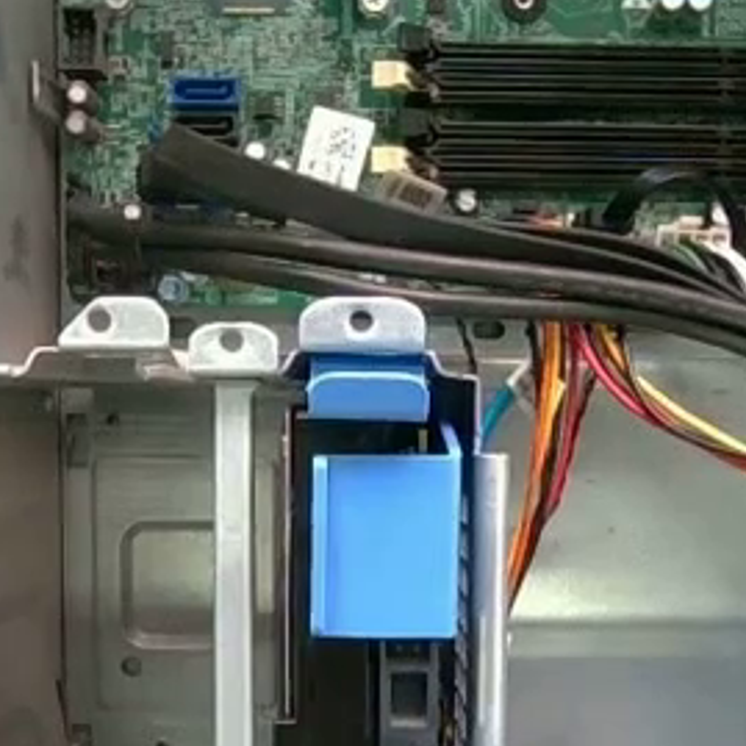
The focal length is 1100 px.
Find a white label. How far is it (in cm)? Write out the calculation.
Position in the image: (336, 145)
Edges: (327, 181), (344, 114)
Span in pixels = sqrt((344 - 327)^2 + (181 - 114)^2) = 69 px
True span: about 1.3 cm
Distance = focal length * true span / span in pixels = 1100 * 1.3 / 69 = 20.7 cm
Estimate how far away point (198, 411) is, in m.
0.306
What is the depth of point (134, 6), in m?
0.283
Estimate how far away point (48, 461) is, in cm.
29.1
